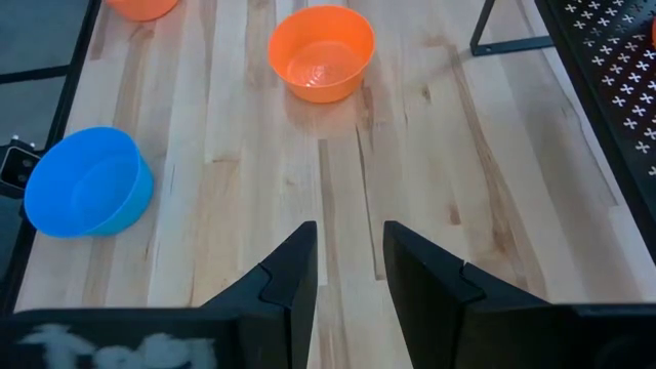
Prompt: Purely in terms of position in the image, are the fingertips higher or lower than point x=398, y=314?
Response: higher

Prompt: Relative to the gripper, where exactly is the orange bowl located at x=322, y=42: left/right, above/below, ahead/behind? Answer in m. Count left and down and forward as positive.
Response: [+0.016, -0.074, +0.352]

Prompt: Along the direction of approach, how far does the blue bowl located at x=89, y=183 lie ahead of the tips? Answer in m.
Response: 0.253

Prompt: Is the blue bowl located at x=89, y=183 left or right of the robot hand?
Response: left

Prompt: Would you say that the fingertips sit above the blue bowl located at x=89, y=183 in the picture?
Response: no

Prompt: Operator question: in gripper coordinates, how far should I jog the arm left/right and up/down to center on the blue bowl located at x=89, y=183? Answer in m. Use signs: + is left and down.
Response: [+0.279, +0.077]

